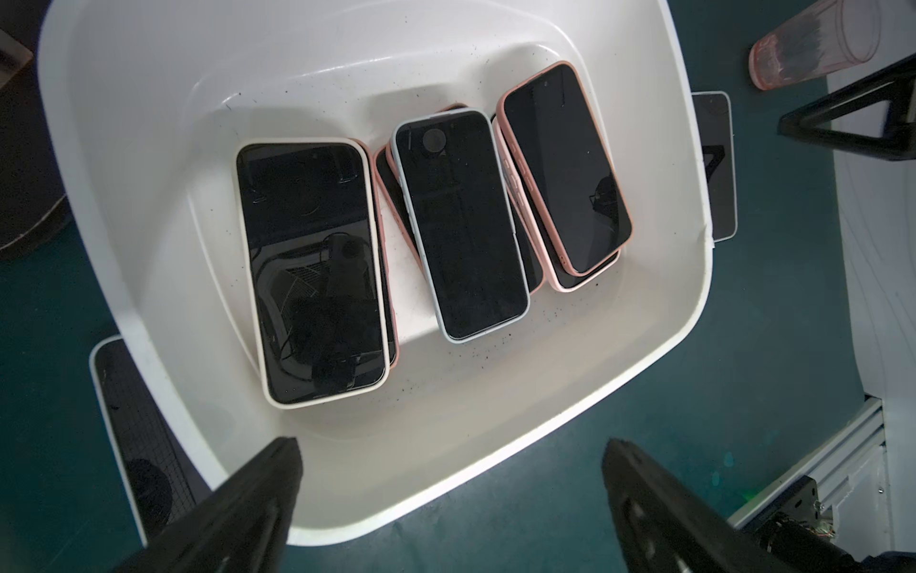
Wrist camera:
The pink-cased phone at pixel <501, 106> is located 22 centimetres from the end effector's fingertips.
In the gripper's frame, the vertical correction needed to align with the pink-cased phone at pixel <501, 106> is 9 centimetres up.
